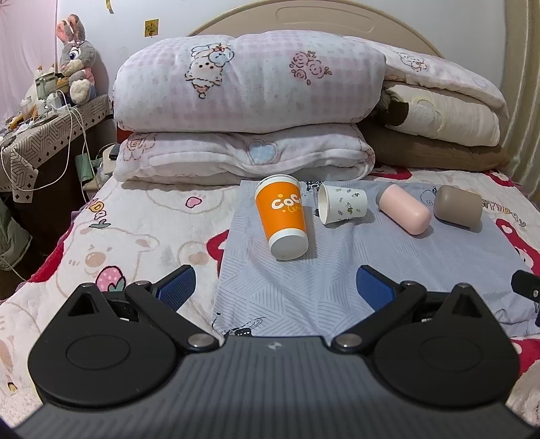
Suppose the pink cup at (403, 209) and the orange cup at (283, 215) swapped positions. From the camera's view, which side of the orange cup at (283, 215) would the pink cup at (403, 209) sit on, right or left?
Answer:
left
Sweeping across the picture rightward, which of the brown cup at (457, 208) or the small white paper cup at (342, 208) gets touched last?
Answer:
the brown cup
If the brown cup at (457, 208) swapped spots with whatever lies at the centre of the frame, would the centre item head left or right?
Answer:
right
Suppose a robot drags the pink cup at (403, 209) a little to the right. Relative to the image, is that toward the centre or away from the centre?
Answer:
away from the centre
